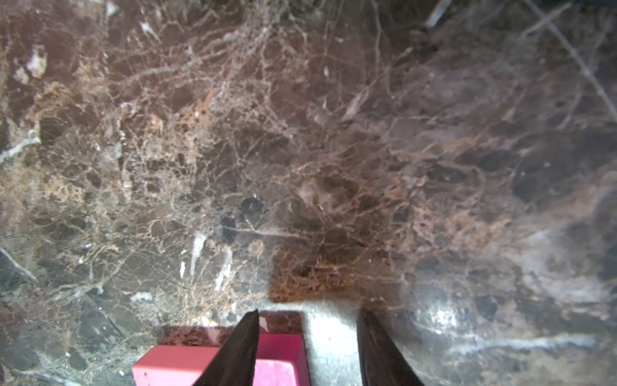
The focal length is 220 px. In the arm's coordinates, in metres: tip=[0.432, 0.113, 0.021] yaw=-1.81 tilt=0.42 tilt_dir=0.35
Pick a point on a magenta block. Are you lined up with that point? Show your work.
Magenta block: pixel (283, 353)
Spot straight below the gripper: (310, 312)
Error right in the image ≈ -0.010 m
Error up in the image ≈ -0.014 m
Image right, in the arm's axes = (cos(yaw), sin(yaw)) = (cos(-1.81), sin(-1.81)) = (-0.237, -0.972)
Image up, in the arm's axes = (-sin(yaw), cos(yaw)) = (0.972, -0.237)
Move = error right * image right + error up * image up = -0.010 * (-0.237, -0.972) + (-0.014) * (0.972, -0.237) = (-0.011, 0.013) m
Target = tip + move = (0.432, 0.113) + (-0.011, 0.013) = (0.421, 0.126) m
Distance to move = sqrt((-0.011)^2 + 0.013^2) = 0.017 m
Lined up (within 0.02 m)? 0.017 < 0.02, so yes
